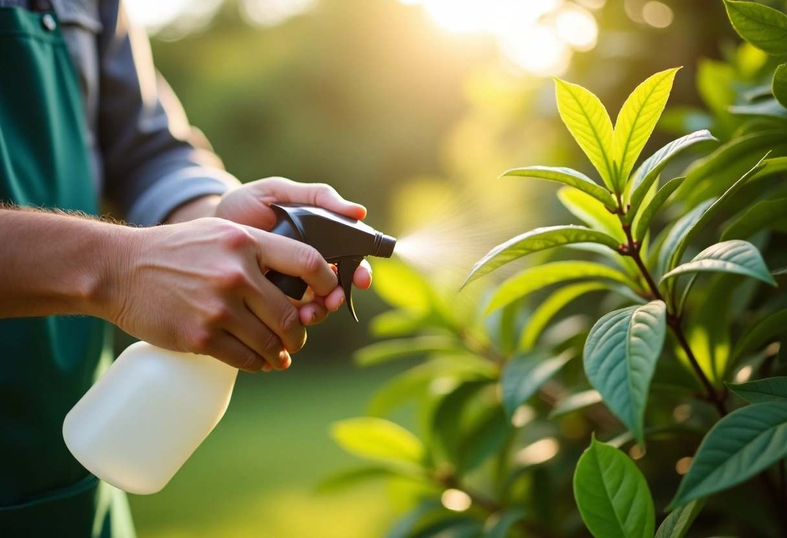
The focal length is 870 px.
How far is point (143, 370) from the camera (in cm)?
65.4
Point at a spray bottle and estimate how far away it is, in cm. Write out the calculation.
Location: (190, 383)
Opposite edges: (87, 468), (356, 220)
Apparent size = √((356 - 87)² + (468 - 220)²) = 366 px
Real size ≈ 27.6 cm
Distance from the camera = focal length · real size / apparent size = 870 · 27.6 / 366 = 65.6 cm
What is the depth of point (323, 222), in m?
0.665
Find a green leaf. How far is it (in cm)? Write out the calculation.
Location: (536, 246)
Opposite edges: (459, 286), (615, 239)
Apparent size = √((615 - 459)² + (286 - 239)²) = 163 px
Real size ≈ 10.2 cm
Distance from the camera = focal length · real size / apparent size = 870 · 10.2 / 163 = 54.4 cm
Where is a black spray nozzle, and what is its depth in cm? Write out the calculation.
Location: (328, 243)
Opposite edges: (272, 232), (388, 257)
Apparent size = √((388 - 272)² + (257 - 232)²) = 119 px
Real size ≈ 9.1 cm
Distance from the camera = focal length · real size / apparent size = 870 · 9.1 / 119 = 66.5 cm
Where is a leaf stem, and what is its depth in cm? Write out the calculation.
Location: (670, 318)
Opposite edges: (619, 215), (722, 415)
Apparent size = √((722 - 619)² + (415 - 215)²) = 225 px
Real size ≈ 14.6 cm
Distance from the camera = focal length · real size / apparent size = 870 · 14.6 / 225 = 56.5 cm
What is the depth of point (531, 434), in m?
0.951
